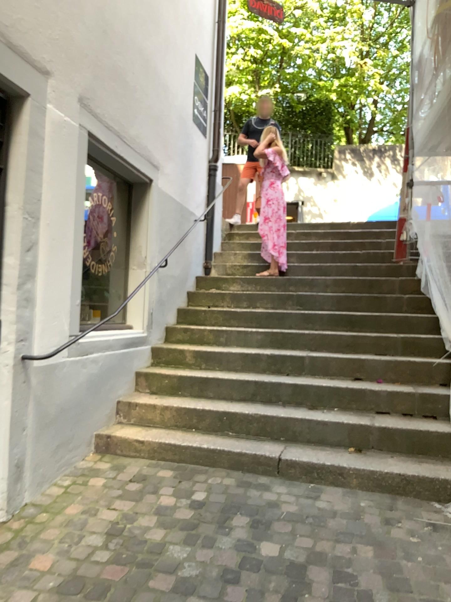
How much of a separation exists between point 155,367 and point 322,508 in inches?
74.4

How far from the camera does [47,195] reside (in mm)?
2719

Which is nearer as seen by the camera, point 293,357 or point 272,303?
point 293,357

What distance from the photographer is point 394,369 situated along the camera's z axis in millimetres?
3768

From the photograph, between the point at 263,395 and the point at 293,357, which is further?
the point at 293,357

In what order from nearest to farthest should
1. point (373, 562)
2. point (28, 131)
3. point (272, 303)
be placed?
point (373, 562) → point (28, 131) → point (272, 303)

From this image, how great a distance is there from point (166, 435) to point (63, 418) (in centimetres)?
71

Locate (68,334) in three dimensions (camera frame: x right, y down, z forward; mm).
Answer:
(-945, 207, 3025)

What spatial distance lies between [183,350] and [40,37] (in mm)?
2514

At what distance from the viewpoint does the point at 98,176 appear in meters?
3.91

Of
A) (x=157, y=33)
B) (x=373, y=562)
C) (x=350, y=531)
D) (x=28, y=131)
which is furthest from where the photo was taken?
(x=157, y=33)

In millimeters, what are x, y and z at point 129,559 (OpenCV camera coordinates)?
(-420, 1123, 2189)

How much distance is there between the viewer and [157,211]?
4.49 metres

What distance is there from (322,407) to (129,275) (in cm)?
193

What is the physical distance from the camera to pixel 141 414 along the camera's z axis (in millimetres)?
3598

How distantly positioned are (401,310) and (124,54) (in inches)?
120

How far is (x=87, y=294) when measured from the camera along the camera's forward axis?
4.15 meters

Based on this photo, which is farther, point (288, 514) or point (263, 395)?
point (263, 395)

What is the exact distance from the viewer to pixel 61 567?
2150 millimetres

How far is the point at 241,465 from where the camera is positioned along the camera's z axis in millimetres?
3096

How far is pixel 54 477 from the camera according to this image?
9.58ft

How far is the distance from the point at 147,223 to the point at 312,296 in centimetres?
173

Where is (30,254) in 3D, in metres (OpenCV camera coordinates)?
(-1.01, -0.23, 2.62)
